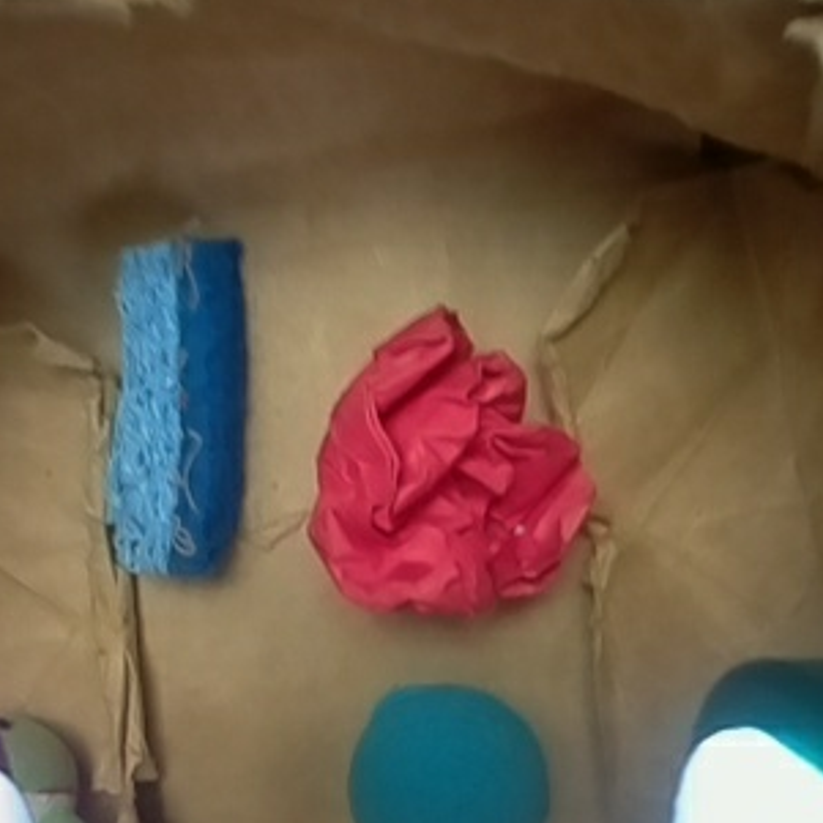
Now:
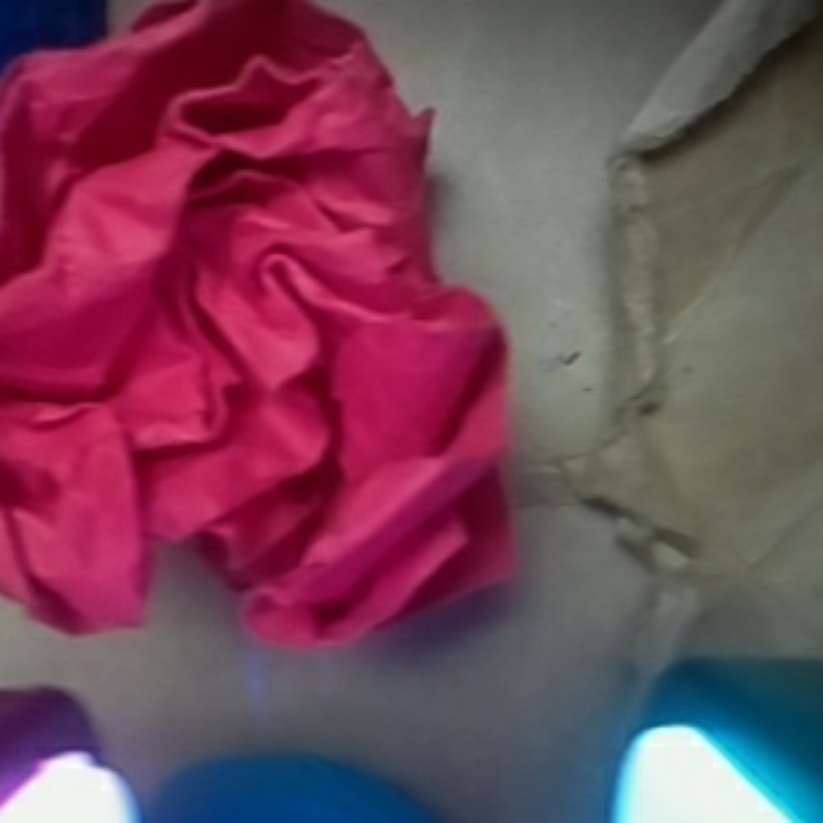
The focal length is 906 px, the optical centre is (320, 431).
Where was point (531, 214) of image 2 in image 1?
hidden
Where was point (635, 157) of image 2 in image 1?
[550, 340]
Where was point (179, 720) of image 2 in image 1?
[352, 667]
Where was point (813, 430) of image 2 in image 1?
[657, 451]
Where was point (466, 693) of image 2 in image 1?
[506, 619]
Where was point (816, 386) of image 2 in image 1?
[654, 430]
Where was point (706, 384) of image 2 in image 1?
[600, 438]
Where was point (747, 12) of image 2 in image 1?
[592, 271]
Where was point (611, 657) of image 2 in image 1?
[577, 585]
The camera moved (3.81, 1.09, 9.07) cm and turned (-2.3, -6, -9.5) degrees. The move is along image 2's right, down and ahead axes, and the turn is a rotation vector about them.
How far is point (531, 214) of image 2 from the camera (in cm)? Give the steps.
Match in image 1: hidden, so can't triangulate
Depth ≈ 10.6 cm
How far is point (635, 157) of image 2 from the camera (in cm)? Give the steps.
Match in image 1: (550, 340)
Lens distortion: small
Corrected for the turn = (550, 340) rotated by (2.3, 6, 9.5) degrees = (671, 348)
Shift in y = 348 - 157 = 191 px
Pixels from centre = 348 - 431 = -83 px
Depth = (focal length × move down - pixels from centre × move ahead) / shift = (906 × 1.09 - (-83) × 9.07) / 191 = (987.54 - (-752.81)) / 191 = 1740.35 / 191 = 9.1 cm
